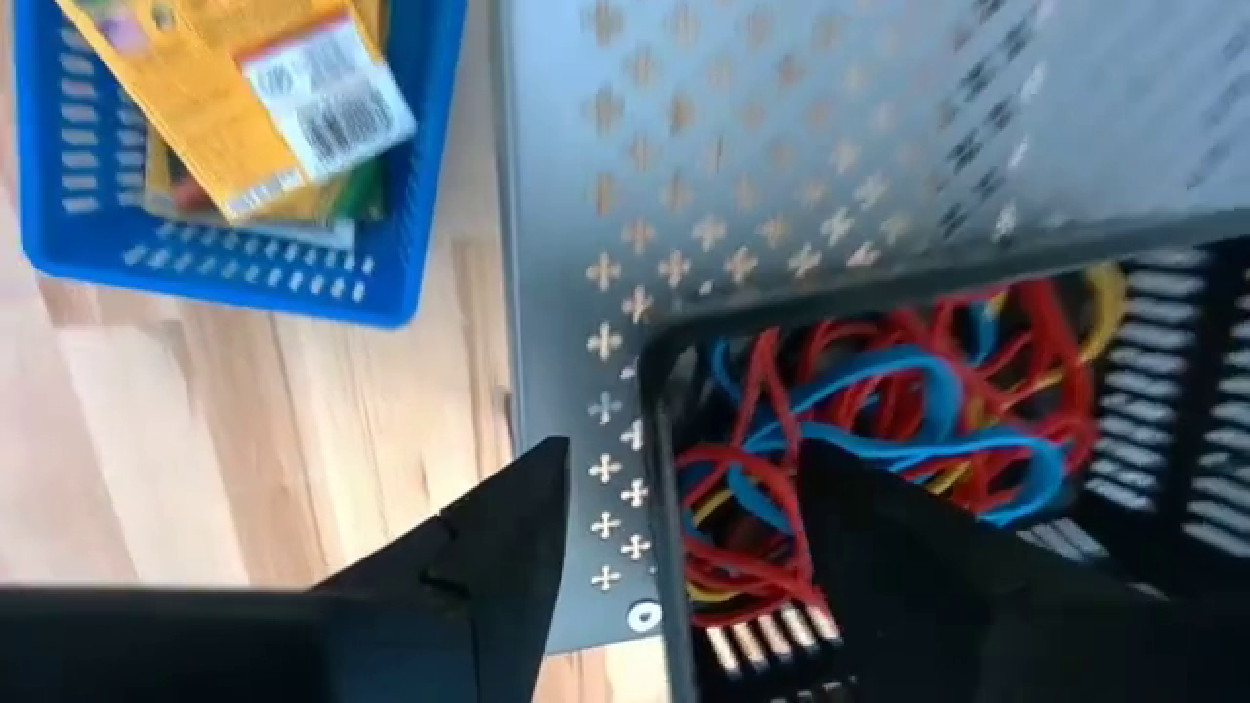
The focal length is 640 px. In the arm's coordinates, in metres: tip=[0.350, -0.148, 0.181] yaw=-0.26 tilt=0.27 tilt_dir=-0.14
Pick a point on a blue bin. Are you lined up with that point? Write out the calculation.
Blue bin: pixel (92, 241)
Going straight down, the gripper lands at: (630, 388)
Error right in the picture ≈ -0.147 m
Error up in the picture ≈ 0.023 m
Picture right, in the arm's axes = (cos(yaw), sin(yaw)) = (cos(-0.26), sin(-0.26)) = (0.966, -0.257)
Picture up, in the arm's axes = (-sin(yaw), cos(yaw)) = (0.257, 0.966)
Move = error right × picture right + error up × picture up = -0.147 × (0.966, -0.257) + 0.023 × (0.257, 0.966) = (-0.136, 0.060) m
Target = tip + move = (0.350, -0.148) + (-0.136, 0.060) = (0.214, -0.088) m
Distance to move = √((-0.136)² + 0.060²) = 0.149 m
Lined up (within 0.02 m)? 0.149 ≥ 0.02, so no
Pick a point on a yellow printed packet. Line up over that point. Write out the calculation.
Yellow printed packet: pixel (258, 81)
Going straight down, the gripper lands at: (630, 388)
Error right in the picture ≈ -0.089 m
Error up in the picture ≈ 0.071 m
Picture right, in the arm's axes = (cos(yaw), sin(yaw)) = (cos(-0.26), sin(-0.26)) = (0.966, -0.257)
Picture up, in the arm's axes = (-sin(yaw), cos(yaw)) = (0.257, 0.966)
Move = error right × picture right + error up × picture up = -0.089 × (0.966, -0.257) + 0.071 × (0.257, 0.966) = (-0.068, 0.091) m
Target = tip + move = (0.350, -0.148) + (-0.068, 0.091) = (0.282, -0.057) m
Distance to move = √((-0.068)² + 0.091²) = 0.114 m
Lined up to begin with (within 0.02 m)? 0.114 ≥ 0.02, so no
